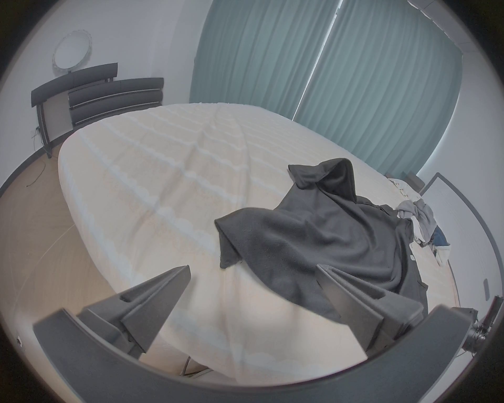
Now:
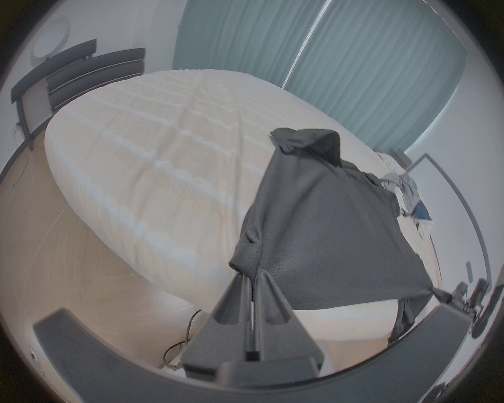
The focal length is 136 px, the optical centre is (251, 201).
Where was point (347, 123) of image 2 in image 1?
[357, 151]
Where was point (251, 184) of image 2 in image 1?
hidden
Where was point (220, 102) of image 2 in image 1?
[230, 139]
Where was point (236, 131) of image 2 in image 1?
[244, 173]
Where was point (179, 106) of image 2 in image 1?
[189, 143]
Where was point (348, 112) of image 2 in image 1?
[358, 139]
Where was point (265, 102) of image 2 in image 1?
[275, 137]
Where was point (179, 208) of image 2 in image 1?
[178, 265]
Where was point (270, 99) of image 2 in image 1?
[280, 133]
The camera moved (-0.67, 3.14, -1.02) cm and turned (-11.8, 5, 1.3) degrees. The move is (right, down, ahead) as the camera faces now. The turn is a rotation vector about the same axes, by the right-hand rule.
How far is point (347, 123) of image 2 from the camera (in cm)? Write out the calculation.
Match in image 1: (357, 151)
Lens distortion: too large to triangulate
Depth by eye: about 121.0 cm
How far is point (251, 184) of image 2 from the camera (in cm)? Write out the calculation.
Match in image 1: hidden, so can't triangulate
Depth by eye: about 17.5 cm
